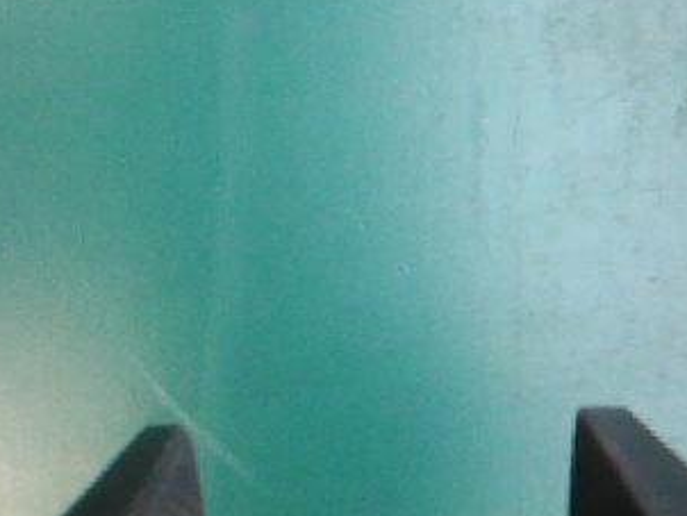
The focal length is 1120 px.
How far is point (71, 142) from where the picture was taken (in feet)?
1.015

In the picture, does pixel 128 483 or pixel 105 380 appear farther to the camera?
pixel 105 380

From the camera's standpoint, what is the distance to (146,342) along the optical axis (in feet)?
0.997

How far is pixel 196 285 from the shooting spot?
0.998 feet

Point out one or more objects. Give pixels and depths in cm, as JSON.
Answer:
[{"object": "teal-green cover", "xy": [403, 55], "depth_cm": 30.4}]

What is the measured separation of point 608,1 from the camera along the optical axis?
30.1cm

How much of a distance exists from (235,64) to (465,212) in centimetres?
7.5

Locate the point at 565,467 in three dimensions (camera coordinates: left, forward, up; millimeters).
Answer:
(-57, 293, -54)

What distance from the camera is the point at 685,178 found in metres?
0.296

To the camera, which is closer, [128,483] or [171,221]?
[128,483]

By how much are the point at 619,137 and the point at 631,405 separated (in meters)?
0.071

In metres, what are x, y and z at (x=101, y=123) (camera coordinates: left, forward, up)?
(0.066, 0.309, 0.037)

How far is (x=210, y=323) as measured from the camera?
303 mm

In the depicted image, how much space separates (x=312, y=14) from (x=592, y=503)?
221 millimetres

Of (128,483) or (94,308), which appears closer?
(128,483)

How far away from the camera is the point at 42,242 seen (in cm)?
30.8

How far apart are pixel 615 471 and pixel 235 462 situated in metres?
0.209

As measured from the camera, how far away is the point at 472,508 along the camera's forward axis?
29.5cm
